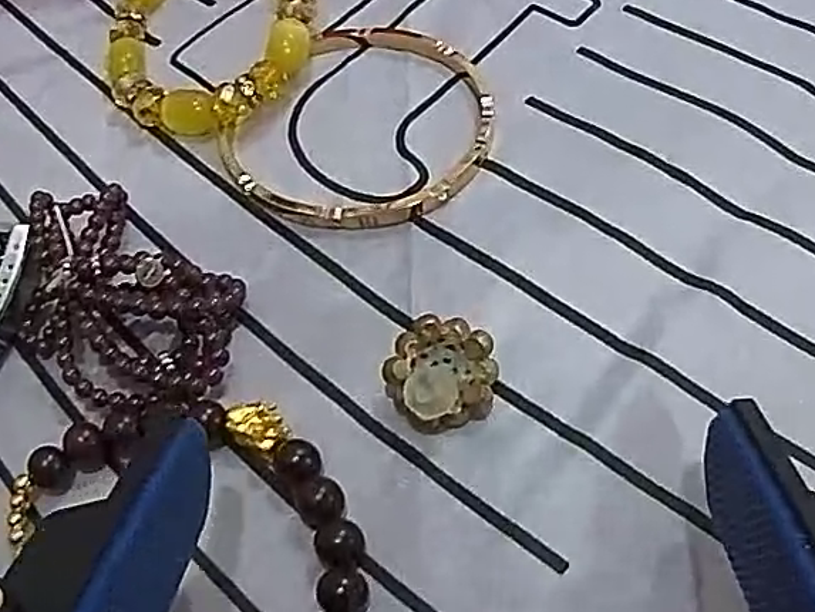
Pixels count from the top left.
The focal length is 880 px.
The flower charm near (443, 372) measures 1.9 centimetres across.
